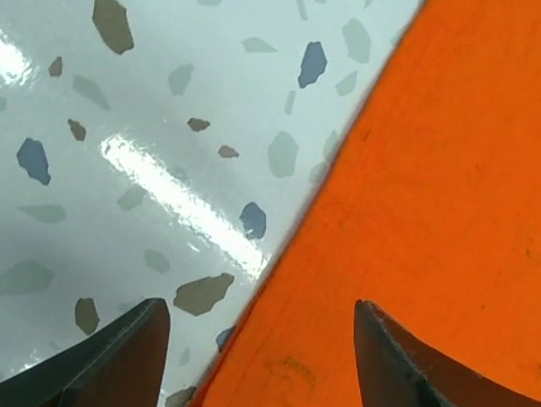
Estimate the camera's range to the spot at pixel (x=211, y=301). Around 0.206 m
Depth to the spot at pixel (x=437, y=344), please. Around 0.270 m
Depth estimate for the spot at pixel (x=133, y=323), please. Around 0.118 m
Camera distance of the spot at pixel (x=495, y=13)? Around 0.274 m
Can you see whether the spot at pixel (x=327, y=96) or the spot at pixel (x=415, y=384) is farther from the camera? The spot at pixel (x=327, y=96)
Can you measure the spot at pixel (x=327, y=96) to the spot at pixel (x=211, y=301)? Around 0.104 m
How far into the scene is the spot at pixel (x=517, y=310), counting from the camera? Around 0.301 m
